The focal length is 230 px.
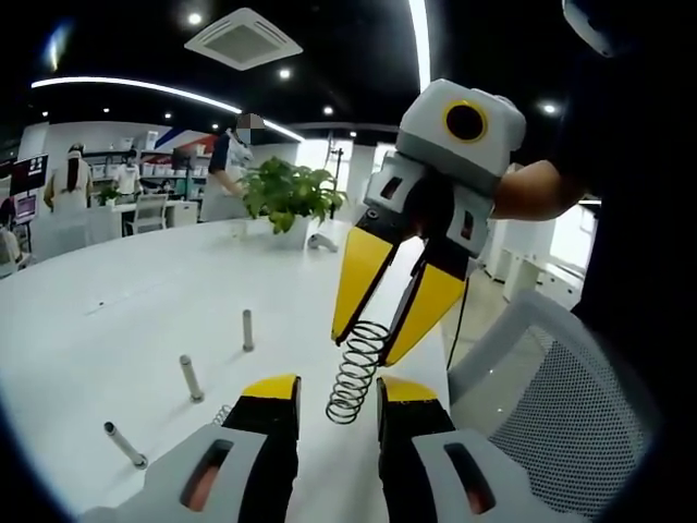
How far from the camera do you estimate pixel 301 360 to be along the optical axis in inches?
11.02

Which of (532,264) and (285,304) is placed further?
(532,264)

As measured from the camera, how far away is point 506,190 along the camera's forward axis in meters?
0.231

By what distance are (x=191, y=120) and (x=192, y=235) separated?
4848 mm

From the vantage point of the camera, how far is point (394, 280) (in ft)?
2.113

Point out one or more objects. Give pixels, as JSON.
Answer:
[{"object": "loose spring", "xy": [222, 414]}, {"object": "mesh chair", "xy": [543, 403]}]

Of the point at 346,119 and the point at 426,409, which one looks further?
the point at 346,119

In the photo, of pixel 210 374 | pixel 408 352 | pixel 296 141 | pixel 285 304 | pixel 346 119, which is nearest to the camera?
pixel 210 374

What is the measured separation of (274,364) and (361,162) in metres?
5.484

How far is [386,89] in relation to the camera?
2938mm

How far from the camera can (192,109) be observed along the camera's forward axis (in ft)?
10.537

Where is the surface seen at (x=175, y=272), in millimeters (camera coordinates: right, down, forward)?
(-412, 6, 452)

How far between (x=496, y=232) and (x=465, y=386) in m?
5.491

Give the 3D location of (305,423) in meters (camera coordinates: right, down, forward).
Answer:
(-0.038, 0.149, 0.186)

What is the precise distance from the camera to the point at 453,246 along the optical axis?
105 millimetres

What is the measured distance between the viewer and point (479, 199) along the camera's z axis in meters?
0.127

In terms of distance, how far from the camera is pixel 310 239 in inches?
35.63

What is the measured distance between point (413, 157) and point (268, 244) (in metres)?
0.781
